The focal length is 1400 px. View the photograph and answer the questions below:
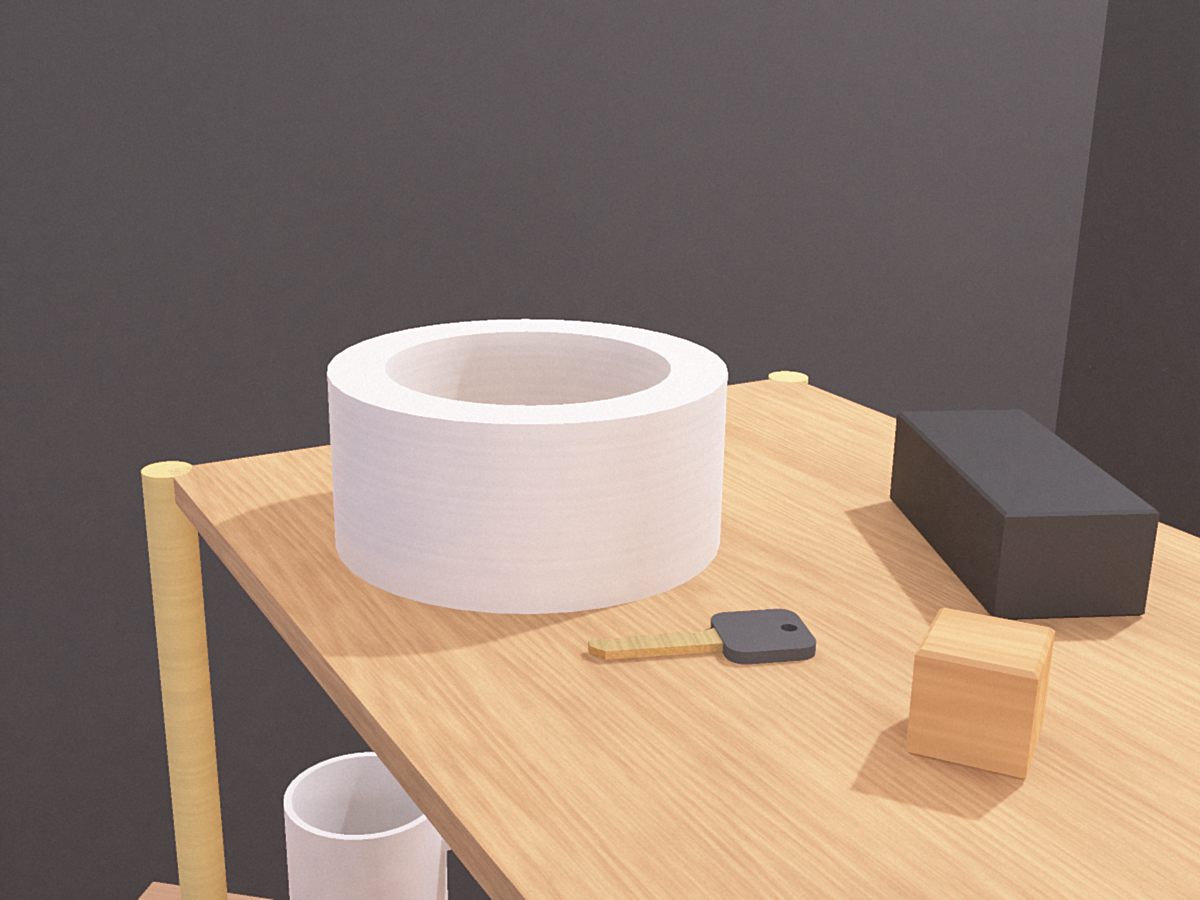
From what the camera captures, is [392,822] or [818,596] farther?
[392,822]

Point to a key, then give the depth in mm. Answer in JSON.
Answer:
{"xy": [725, 637], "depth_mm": 321}

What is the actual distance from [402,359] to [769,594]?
120 mm

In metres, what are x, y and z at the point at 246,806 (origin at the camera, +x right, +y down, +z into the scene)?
(-0.258, 0.260, 1.024)

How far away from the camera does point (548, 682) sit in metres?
0.31

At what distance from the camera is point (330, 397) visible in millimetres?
359

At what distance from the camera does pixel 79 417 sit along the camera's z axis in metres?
0.93

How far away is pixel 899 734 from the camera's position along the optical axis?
287 mm

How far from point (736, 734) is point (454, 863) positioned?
2.652 ft

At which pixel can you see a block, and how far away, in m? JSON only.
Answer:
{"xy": [980, 692], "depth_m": 0.268}

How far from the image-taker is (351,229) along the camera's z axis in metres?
0.89

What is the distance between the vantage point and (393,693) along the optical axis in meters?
0.30

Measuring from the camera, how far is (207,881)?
47.3 centimetres

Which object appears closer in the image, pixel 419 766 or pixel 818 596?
pixel 419 766

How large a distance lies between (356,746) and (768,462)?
0.64 m

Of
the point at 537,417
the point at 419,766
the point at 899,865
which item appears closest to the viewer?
the point at 899,865

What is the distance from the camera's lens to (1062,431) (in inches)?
148.36

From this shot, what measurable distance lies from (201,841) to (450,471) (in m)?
0.21

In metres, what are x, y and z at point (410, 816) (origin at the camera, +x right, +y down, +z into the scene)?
(-0.084, 0.162, 0.619)
